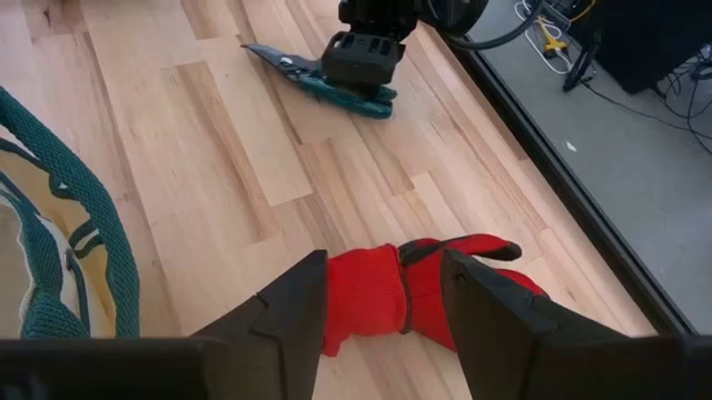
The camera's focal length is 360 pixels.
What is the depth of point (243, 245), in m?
0.293
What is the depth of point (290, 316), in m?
0.065
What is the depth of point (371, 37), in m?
0.302
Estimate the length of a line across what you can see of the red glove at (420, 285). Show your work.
Actual size ≈ 7.3 cm
Edges: (418, 240), (423, 334)
Size in pixels = √((423 - 418)² + (334 - 240)²) = 94 px
